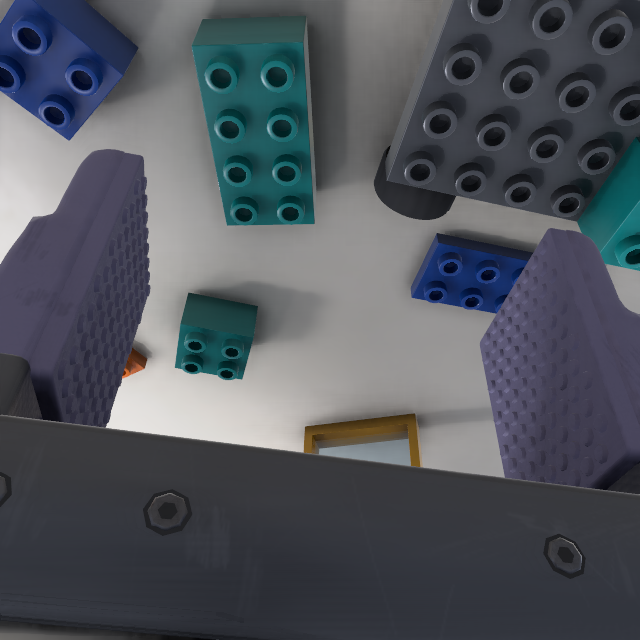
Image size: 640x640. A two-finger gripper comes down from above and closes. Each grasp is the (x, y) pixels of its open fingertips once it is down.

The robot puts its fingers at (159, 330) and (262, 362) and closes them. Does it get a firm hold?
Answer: Yes

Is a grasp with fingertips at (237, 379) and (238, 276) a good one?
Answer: Yes

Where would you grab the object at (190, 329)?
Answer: [[157, 318], [275, 340]]

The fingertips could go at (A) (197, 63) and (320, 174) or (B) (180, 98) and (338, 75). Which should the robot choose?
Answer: B

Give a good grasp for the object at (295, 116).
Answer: [[182, 123], [345, 122]]

